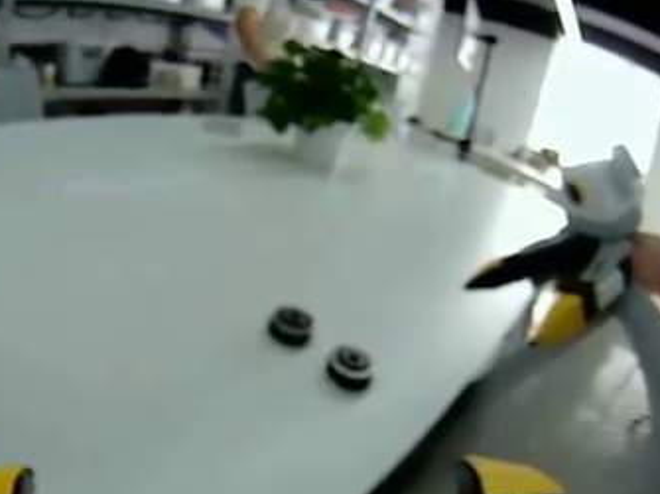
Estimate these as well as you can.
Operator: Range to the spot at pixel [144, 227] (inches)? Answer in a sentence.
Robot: The spot at pixel [144, 227] has a depth from the camera of 20.0 inches.
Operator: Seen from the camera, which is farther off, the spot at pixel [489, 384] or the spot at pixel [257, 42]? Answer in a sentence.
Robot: Comparing the spot at pixel [489, 384] with the spot at pixel [257, 42], the object at greater depth is the spot at pixel [257, 42].
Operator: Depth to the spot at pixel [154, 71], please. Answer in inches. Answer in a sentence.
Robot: Relative to the camera, the spot at pixel [154, 71] sits at a depth of 90.2 inches.
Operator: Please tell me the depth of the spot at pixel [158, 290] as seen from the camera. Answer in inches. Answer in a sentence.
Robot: The spot at pixel [158, 290] sits 15.5 inches from the camera.
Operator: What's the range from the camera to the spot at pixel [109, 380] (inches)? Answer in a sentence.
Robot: The spot at pixel [109, 380] has a depth from the camera of 10.6 inches.
